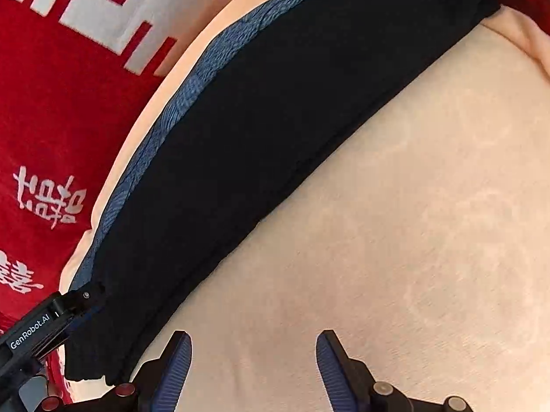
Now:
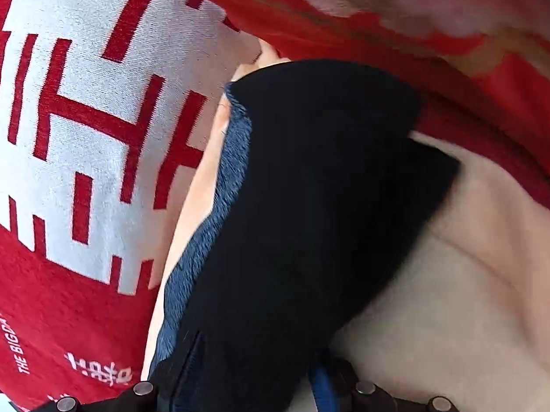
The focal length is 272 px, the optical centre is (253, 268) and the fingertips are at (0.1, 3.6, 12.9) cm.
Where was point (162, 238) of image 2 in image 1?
[197, 21]
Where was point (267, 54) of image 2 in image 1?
out of view
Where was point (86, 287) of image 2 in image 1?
[88, 57]
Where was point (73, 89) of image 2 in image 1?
out of view
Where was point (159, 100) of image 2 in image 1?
out of view
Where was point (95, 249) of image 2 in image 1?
[126, 12]
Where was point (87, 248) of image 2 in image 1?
[118, 9]
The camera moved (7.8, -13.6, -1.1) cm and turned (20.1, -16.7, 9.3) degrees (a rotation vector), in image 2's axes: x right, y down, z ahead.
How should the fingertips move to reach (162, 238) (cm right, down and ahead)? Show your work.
Same point in image 1: (197, 21)
Lens distortion: too large to triangulate
Estimated depth ~ 28.6 cm
Right of the camera ~ -10.0 cm
Down from the camera ~ -3.2 cm
From the fingertips = (right, down, depth) - fingertips = (-10.0, -3.2, 28.6) - (0.1, 3.6, 12.9) = (-10.1, -6.8, 15.7) cm
Between the fingers? no
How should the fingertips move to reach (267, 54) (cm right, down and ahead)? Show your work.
Same point in image 1: out of view, so can't triangulate
Estimated depth ~ 18.0 cm
Right of the camera ~ 1.2 cm
Down from the camera ~ -18.4 cm
From the fingertips = (right, down, depth) - fingertips = (1.2, -18.4, 18.0) - (0.1, 3.6, 12.9) = (1.1, -22.0, 5.1) cm
Between the fingers? no
